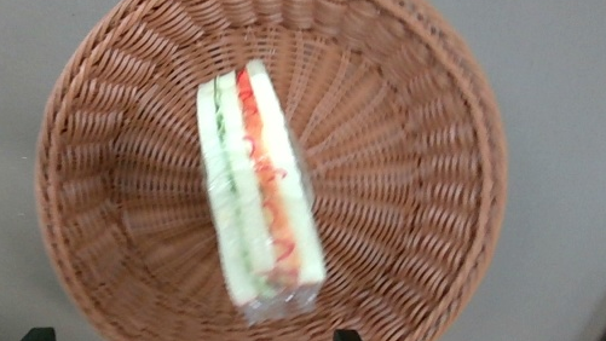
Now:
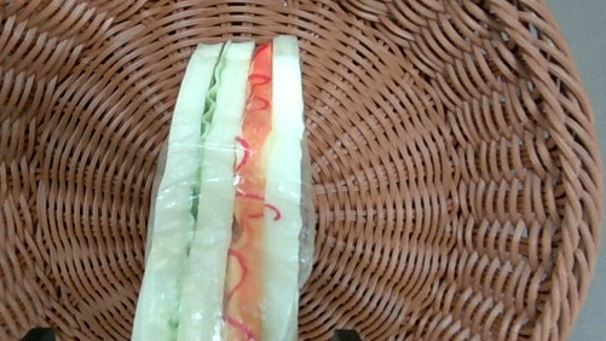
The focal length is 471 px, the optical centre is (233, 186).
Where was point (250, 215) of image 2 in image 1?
[268, 180]
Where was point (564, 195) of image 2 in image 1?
[466, 100]
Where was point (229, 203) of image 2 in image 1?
[253, 177]
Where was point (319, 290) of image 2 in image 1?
[337, 221]
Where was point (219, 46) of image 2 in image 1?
[212, 81]
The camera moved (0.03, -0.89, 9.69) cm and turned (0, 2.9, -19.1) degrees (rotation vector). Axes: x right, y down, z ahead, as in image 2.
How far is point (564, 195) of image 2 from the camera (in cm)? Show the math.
Same point in image 1: (466, 100)
Lens distortion: small
Without the rotation = (466, 100) rotated by (0, -2.9, 19.1) degrees = (452, 177)
Shift in x = 452 − 564 = -112 px
Pixels from centre = 452 − 233 = 219 px
Depth = (focal length × move right − pixels from centre × move ahead) / shift = (471 × 0.03 − 219 × 9.69) / (-112) = (14.13 − 2122.11) / (-112) = -2107.98 / (-112) = 18.8 cm
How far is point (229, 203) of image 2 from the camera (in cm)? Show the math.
Same point in image 1: (253, 177)
Lens distortion: small
Without the rotation = (253, 177) rotated by (0, -2.9, 19.1) degrees = (231, 180)
Shift in y = 180 − 203 = -23 px
Pixels from centre = 180 − 186 = -6 px
Depth = (focal length × move down − pixels from centre × move ahead) / shift = (471 × (-0.89) − (-6) × 9.69) / (-23) = (-419.19 − (-58.14)) / (-23) = -361.05 / (-23) = 15.7 cm
